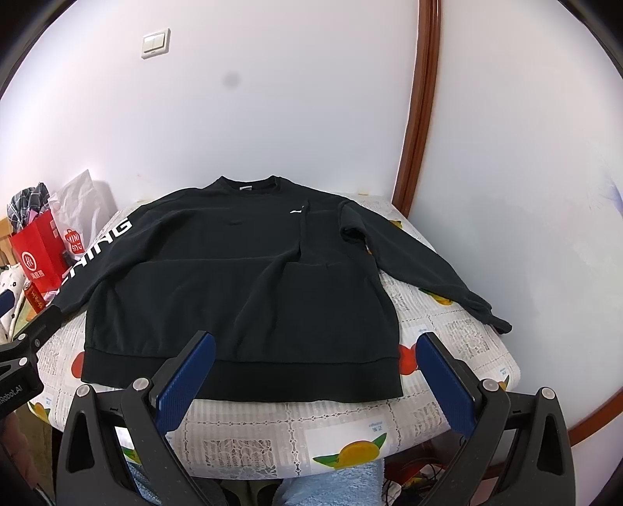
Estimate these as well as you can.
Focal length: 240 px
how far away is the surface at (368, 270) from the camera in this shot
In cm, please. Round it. 40 cm
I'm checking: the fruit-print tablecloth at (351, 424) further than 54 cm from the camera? no
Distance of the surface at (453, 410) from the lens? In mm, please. 64 mm
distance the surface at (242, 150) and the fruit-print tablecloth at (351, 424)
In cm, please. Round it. 70 cm
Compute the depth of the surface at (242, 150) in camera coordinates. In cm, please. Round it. 61 cm
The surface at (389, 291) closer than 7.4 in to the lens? no
